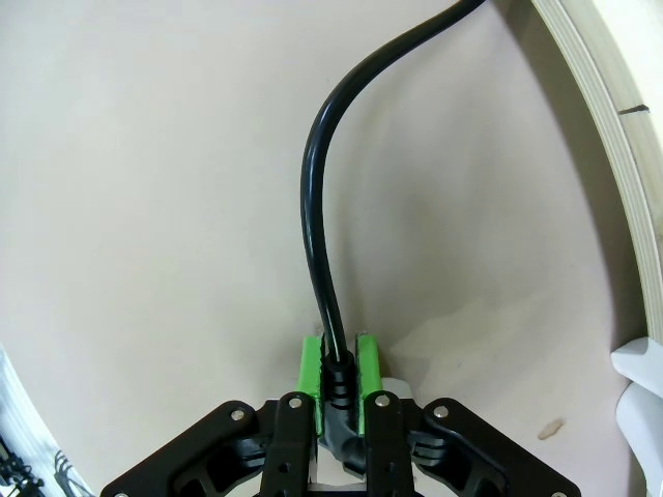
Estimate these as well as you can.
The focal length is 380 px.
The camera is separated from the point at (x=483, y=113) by 13.8 centimeters.
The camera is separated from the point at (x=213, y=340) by 17.9 centimeters.
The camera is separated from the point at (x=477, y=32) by 13.1 centimeters.
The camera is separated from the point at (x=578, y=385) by 15.4 centimeters.
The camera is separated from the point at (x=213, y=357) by 18.1 centimeters.
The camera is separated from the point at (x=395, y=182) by 15.0 centimeters.
